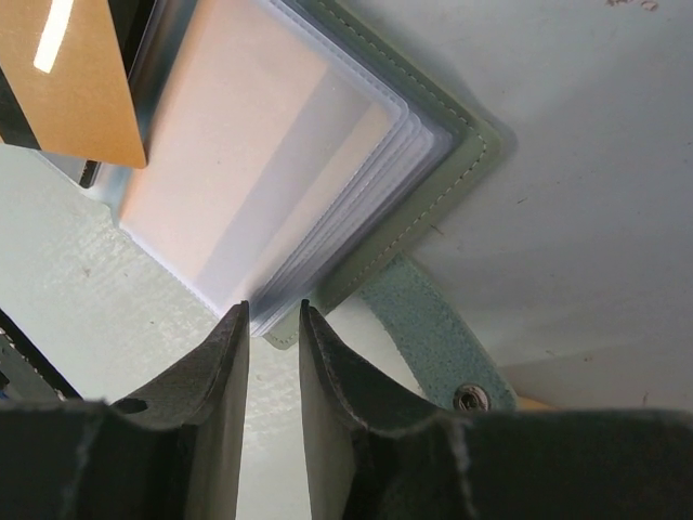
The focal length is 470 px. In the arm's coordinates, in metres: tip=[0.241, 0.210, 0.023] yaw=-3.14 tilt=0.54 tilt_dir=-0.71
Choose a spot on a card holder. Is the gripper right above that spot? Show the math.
Card holder: pixel (454, 130)
Spot straight below the gripper: (272, 313)
Offset right in the image ~ 0.042 m
Offset up in the image ~ 0.062 m
Image right, in the arm's axes = (cos(yaw), sin(yaw)) = (cos(-3.14), sin(-3.14)) = (-1.000, -0.002)
Image up, in the arm's axes = (-sin(yaw), cos(yaw)) = (0.002, -1.000)
Move = offset right * image right + offset up * image up = 0.042 * (-1.000, -0.002) + 0.062 * (0.002, -1.000) = (-0.042, -0.062) m
Target = tip + move = (0.241, 0.210) + (-0.042, -0.062) = (0.199, 0.148) m
Length of the move = sqrt((-0.042)**2 + (-0.062)**2) = 0.075 m
Lined up (within 0.02 m)? 0.075 >= 0.02, so no
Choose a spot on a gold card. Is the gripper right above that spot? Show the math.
Gold card: pixel (49, 81)
Spot straight below the gripper: (272, 313)
Offset right in the image ~ -0.062 m
Offset up in the image ~ 0.067 m
Image right, in the arm's axes = (cos(yaw), sin(yaw)) = (cos(-3.14), sin(-3.14)) = (-1.000, -0.002)
Image up, in the arm's axes = (-sin(yaw), cos(yaw)) = (0.002, -1.000)
Move = offset right * image right + offset up * image up = -0.062 * (-1.000, -0.002) + 0.067 * (0.002, -1.000) = (0.062, -0.067) m
Target = tip + move = (0.241, 0.210) + (0.062, -0.067) = (0.303, 0.143) m
Length of the move = sqrt(0.062**2 + (-0.067)**2) = 0.091 m
Lined up (within 0.02 m)? 0.091 >= 0.02, so no
